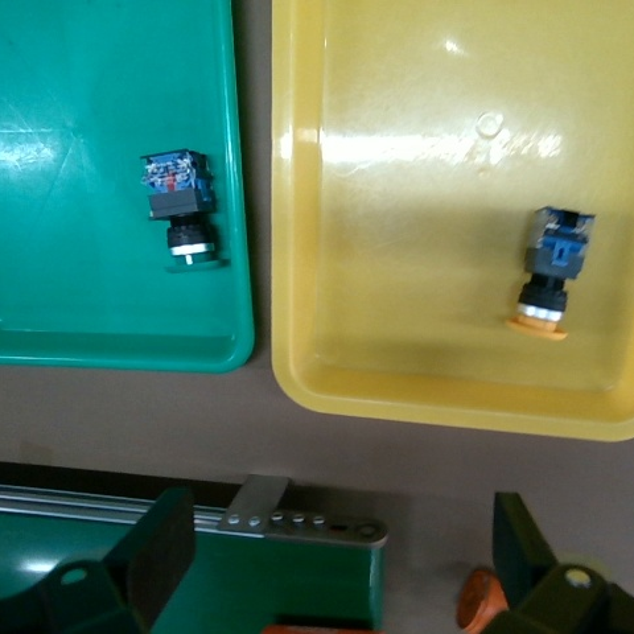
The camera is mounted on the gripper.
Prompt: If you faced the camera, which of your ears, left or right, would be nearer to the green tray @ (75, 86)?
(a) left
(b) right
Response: (b)

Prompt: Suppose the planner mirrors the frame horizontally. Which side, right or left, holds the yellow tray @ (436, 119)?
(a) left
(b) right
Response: (a)

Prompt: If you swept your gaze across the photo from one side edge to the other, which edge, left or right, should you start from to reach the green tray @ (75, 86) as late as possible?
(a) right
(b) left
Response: (a)

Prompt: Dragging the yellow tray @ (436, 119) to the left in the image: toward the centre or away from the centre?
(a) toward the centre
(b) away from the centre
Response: (a)

